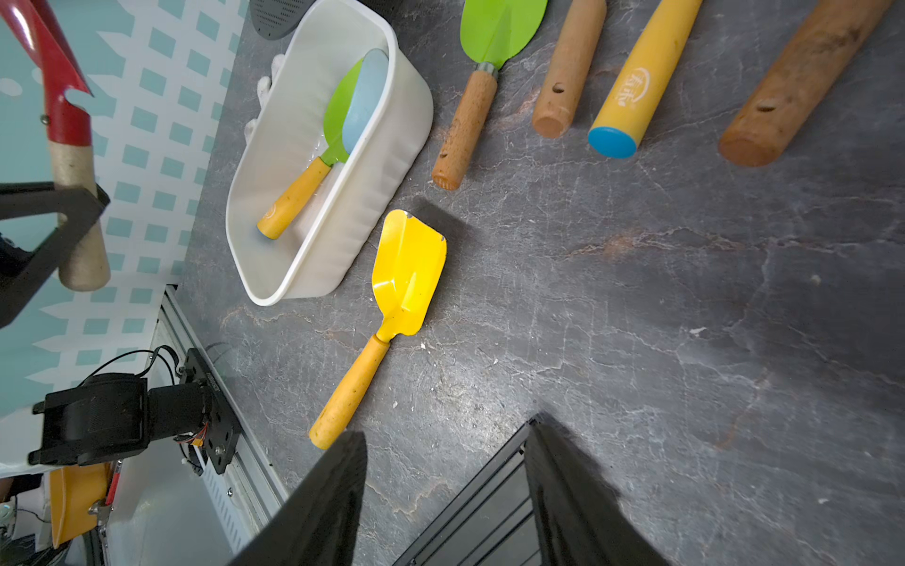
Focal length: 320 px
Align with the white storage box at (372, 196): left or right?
That's left.

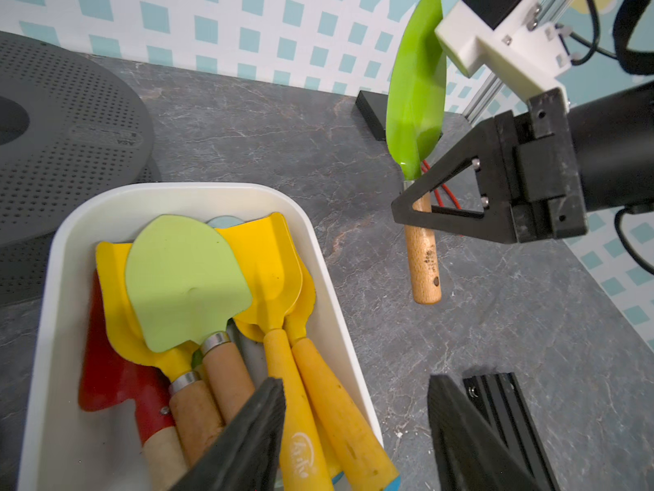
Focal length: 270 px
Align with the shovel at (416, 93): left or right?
That's right.

